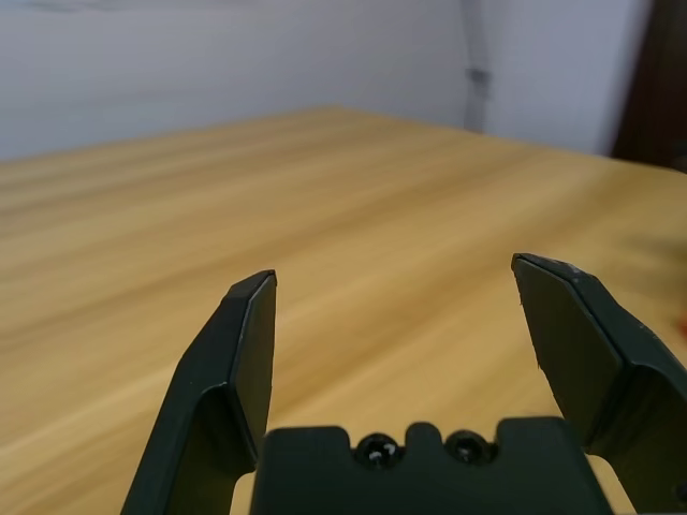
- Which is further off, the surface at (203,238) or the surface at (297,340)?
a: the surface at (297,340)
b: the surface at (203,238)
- b
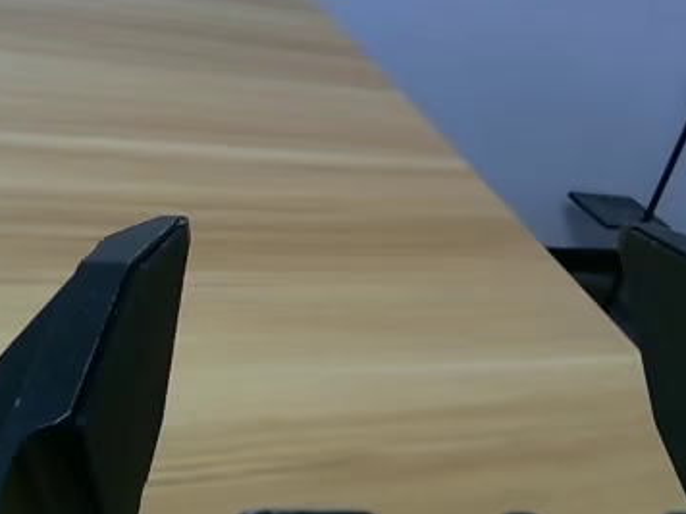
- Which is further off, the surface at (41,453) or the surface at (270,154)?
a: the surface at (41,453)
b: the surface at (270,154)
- b
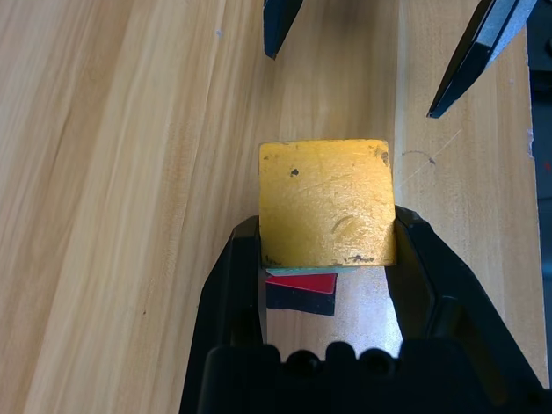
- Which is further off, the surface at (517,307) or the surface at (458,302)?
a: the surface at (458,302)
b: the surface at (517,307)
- b
